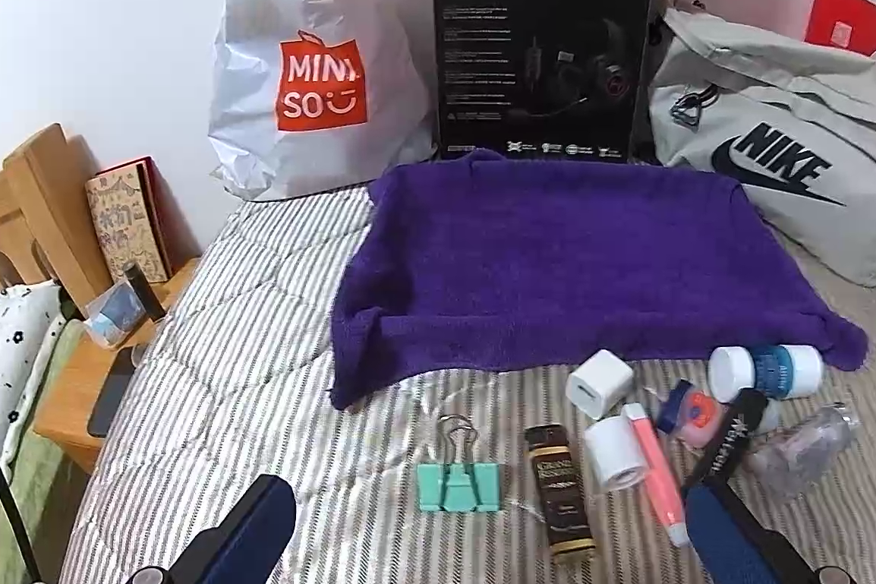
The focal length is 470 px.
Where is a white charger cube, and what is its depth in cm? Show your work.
Pixel: (602, 382)
Endpoints: (575, 405), (622, 361)
Span in pixels = sqrt((622 - 575)**2 + (405 - 361)**2) = 64 px
True span ~ 3.8 cm
Distance = focal length * true span / span in pixels = 470 * 3.8 / 64 = 27.9 cm
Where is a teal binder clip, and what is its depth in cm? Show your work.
Pixel: (462, 484)
Endpoints: (422, 463), (496, 463)
Span in pixels = 496 - 422 = 74 px
True span ~ 3.9 cm
Distance = focal length * true span / span in pixels = 470 * 3.9 / 74 = 24.8 cm
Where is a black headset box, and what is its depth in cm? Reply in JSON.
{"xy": [538, 36], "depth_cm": 37.1}
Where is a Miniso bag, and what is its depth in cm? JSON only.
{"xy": [319, 94], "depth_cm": 33.8}
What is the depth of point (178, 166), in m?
0.56
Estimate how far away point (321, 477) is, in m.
0.24
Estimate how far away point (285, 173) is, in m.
0.41
